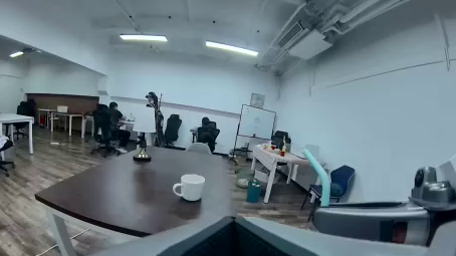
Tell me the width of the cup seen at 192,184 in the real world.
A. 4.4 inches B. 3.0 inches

A.

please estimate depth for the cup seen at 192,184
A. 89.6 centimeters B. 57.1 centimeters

B.

